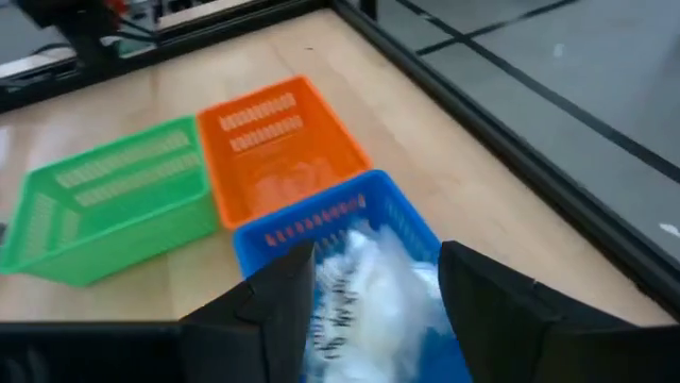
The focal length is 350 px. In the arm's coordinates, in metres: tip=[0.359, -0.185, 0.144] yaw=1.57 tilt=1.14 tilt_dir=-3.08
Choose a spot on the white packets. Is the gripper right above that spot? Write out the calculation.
White packets: pixel (371, 303)
Where the gripper would land: (387, 356)
Gap right in the image ≈ -0.006 m
Gap up in the image ≈ 0.025 m
Image right, in the arm's axes = (cos(yaw), sin(yaw)) = (cos(1.57), sin(1.57)) = (0.001, 1.000)
Image up, in the arm's axes = (-sin(yaw), cos(yaw)) = (-1.000, 0.001)
Move = gap right × image right + gap up × image up = -0.006 × (0.001, 1.000) + 0.025 × (-1.000, 0.001) = (-0.025, -0.006) m
Target = tip + move = (0.359, -0.185) + (-0.025, -0.006) = (0.334, -0.191) m
Distance to move = √((-0.025)² + (-0.006)²) = 0.026 m
Lined up (within 0.02 m)? 0.026 ≥ 0.02, so no
